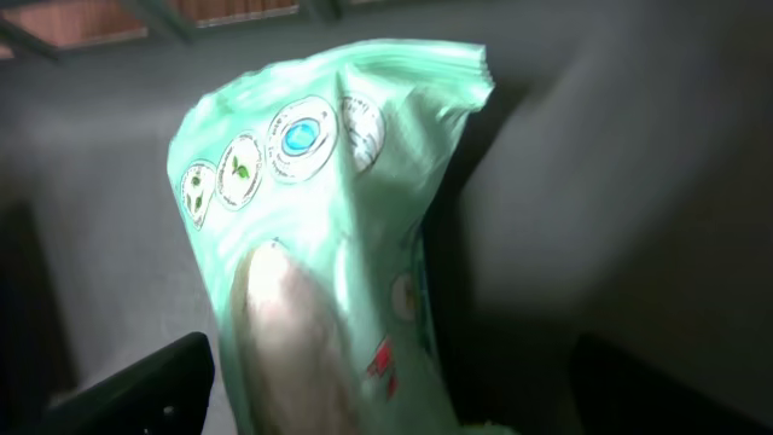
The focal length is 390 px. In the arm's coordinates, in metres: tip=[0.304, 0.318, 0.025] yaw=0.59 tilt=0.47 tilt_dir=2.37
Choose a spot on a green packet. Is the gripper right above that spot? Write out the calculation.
Green packet: pixel (312, 149)
Going straight down, the gripper lands at: (385, 357)
Offset right in the picture ~ -0.015 m
Offset up in the picture ~ 0.049 m
Picture right, in the arm's axes = (cos(yaw), sin(yaw)) = (cos(0.59), sin(0.59)) = (0.831, 0.556)
Picture up, in the arm's axes = (-sin(yaw), cos(yaw)) = (-0.556, 0.831)
Move = offset right * picture right + offset up * picture up = -0.015 * (0.831, 0.556) + 0.049 * (-0.556, 0.831) = (-0.040, 0.032) m
Target = tip + move = (0.304, 0.318) + (-0.040, 0.032) = (0.264, 0.350) m
Length of the move = sqrt((-0.040)**2 + 0.032**2) = 0.051 m
Lined up (within 0.02 m)? 0.051 >= 0.02, so no
